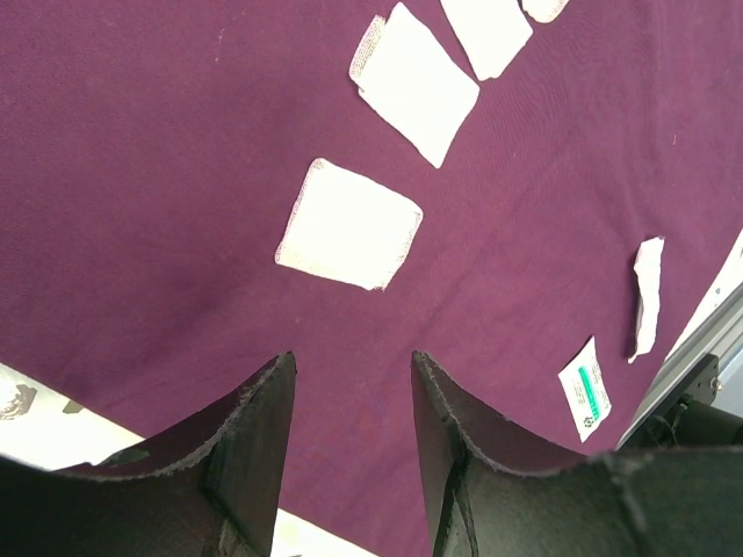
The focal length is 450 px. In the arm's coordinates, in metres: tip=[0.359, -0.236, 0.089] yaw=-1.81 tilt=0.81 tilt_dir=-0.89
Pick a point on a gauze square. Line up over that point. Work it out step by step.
Gauze square: pixel (348, 224)
Where the gripper would land: (273, 304)
Gap right in the picture ≈ 0.039 m
Gap up in the picture ≈ 0.034 m
Picture right, in the arm's axes = (cos(yaw), sin(yaw)) = (cos(-1.81), sin(-1.81)) = (-0.237, -0.972)
Picture up, in the arm's axes = (-sin(yaw), cos(yaw)) = (0.972, -0.237)
Move = gap right × picture right + gap up × picture up = 0.039 × (-0.237, -0.972) + 0.034 × (0.972, -0.237) = (0.024, -0.046) m
Target = tip + move = (0.359, -0.236) + (0.024, -0.046) = (0.383, -0.282) m
Distance to move = √(0.024² + (-0.046)²) = 0.052 m
Lined up before the move (within 0.02 m)? 0.052 ≥ 0.02, so no
